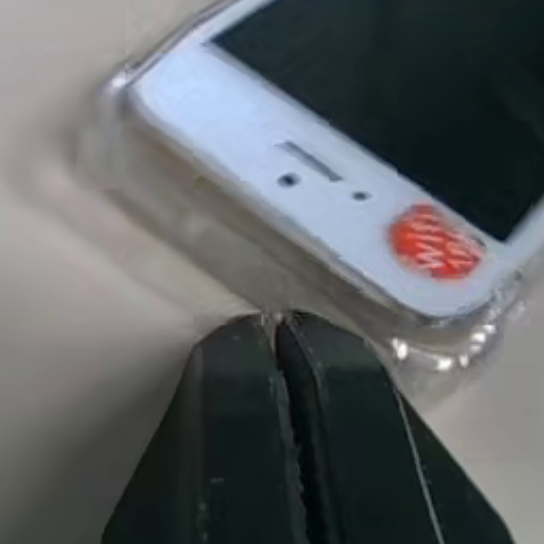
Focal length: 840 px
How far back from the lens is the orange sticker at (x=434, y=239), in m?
About 0.109 meters from the camera.
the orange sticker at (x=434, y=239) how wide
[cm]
Around 1.2 centimeters, I'd say.
